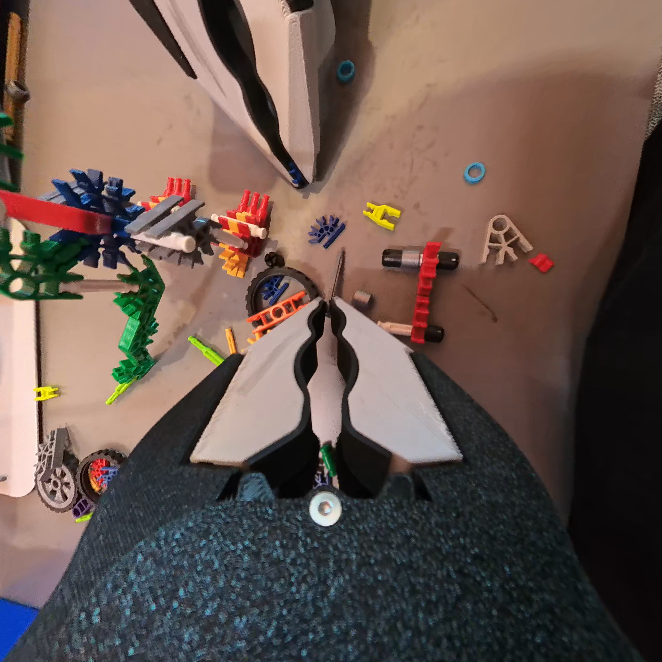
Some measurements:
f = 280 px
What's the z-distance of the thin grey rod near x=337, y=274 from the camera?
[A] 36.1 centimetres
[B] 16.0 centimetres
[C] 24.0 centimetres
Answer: B
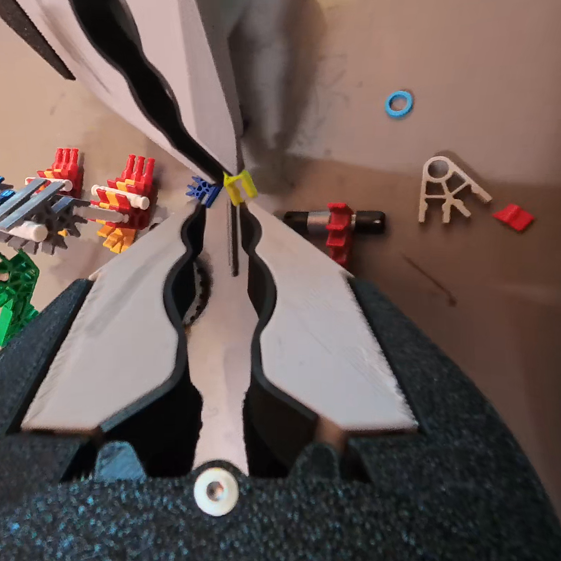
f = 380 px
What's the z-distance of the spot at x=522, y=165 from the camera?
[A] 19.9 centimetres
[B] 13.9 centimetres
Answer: B
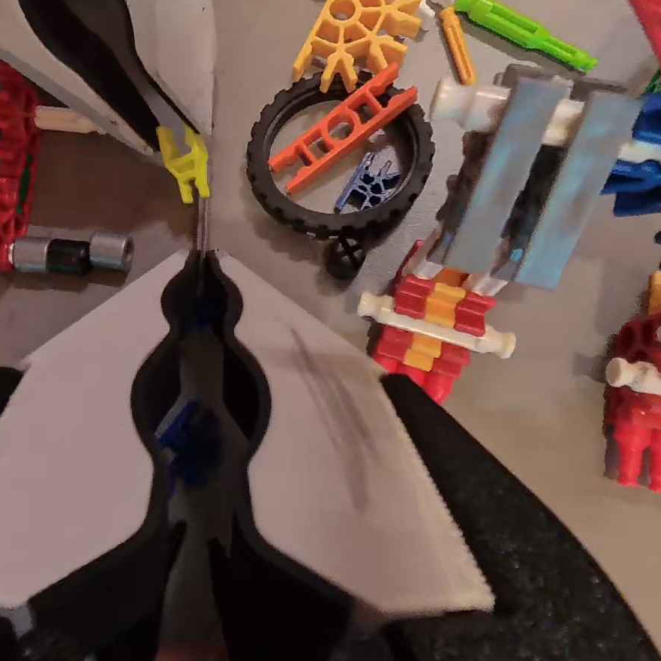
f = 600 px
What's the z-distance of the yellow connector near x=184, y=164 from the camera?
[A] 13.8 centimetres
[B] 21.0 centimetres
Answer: A
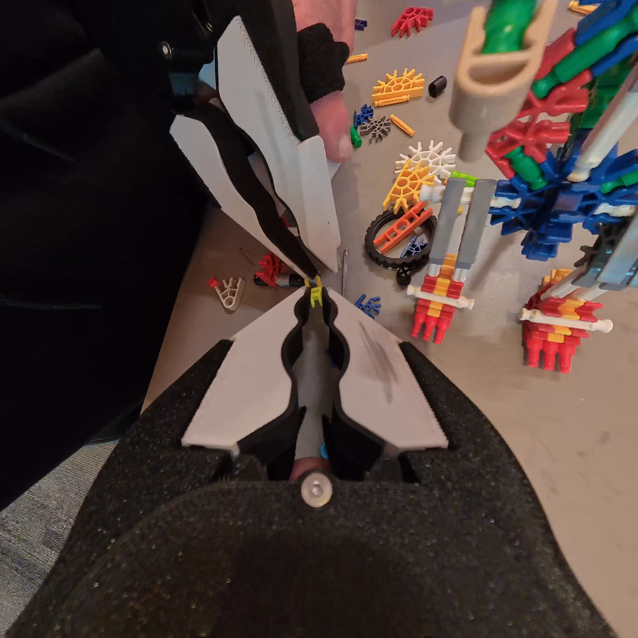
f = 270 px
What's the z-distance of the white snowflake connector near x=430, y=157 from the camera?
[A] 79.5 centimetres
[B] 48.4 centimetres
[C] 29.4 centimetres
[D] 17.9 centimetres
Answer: D
